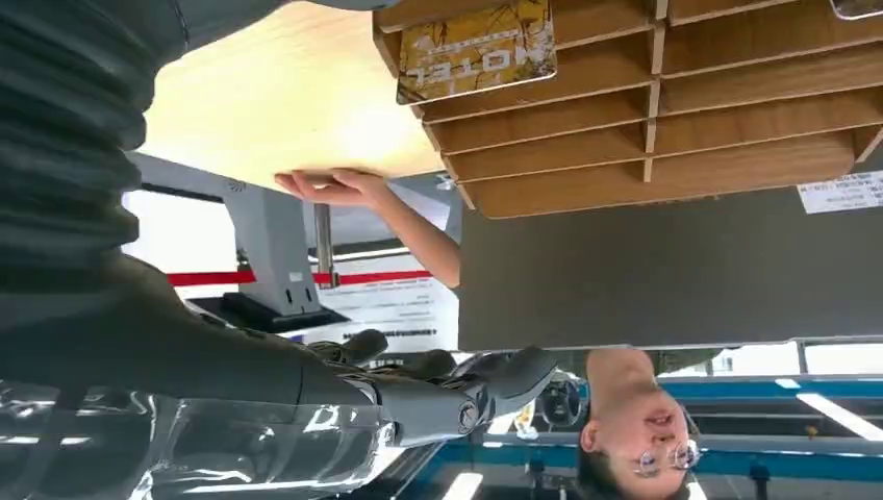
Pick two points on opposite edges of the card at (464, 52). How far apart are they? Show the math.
Real size ≈ 5.5 cm
Edges: (396, 67), (553, 34)
Apparent size = √((553 - 396)² + (67 - 34)²) = 160 px
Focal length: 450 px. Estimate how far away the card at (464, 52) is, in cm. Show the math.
Depth = focal length · real size / apparent size = 450 · 5.5 / 160 = 15.5 cm
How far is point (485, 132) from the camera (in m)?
0.229
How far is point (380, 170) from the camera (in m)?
0.673
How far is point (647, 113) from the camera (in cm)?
20.4
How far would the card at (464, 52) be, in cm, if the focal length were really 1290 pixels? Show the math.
Depth = focal length · real size / apparent size = 1290 · 5.5 / 160 = 44.3 cm
